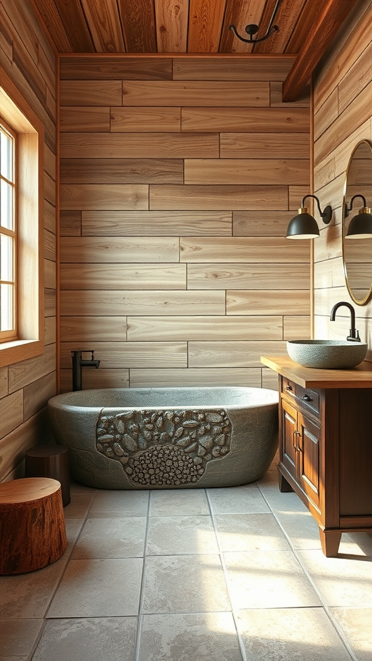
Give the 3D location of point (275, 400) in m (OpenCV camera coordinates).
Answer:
(0.54, 0.42, 3.18)

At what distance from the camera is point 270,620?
1734mm

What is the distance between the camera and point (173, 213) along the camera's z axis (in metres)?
3.79

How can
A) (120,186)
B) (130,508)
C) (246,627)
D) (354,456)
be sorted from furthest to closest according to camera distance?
(120,186)
(130,508)
(354,456)
(246,627)

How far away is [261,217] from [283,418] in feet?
5.17

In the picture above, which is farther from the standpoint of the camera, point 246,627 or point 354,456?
point 354,456

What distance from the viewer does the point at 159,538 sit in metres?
2.39

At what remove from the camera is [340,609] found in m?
1.81

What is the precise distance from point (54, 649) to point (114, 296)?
2518mm

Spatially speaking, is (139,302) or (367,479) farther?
(139,302)

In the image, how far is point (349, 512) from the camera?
2.19m

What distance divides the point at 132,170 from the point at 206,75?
87 cm

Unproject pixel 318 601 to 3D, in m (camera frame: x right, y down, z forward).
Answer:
(0.47, 0.96, 1.85)

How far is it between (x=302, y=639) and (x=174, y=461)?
1438mm

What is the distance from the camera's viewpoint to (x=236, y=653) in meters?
1.57

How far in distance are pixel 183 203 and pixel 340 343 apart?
5.30 ft

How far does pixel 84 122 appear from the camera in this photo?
3768 millimetres

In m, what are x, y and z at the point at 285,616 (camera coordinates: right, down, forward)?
(0.33, 0.96, 1.76)

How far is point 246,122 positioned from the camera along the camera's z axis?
3.80 meters

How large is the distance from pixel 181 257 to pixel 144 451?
1.49m

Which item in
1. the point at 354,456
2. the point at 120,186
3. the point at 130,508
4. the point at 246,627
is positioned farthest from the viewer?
the point at 120,186

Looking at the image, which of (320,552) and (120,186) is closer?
(320,552)

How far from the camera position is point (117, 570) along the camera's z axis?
210 centimetres
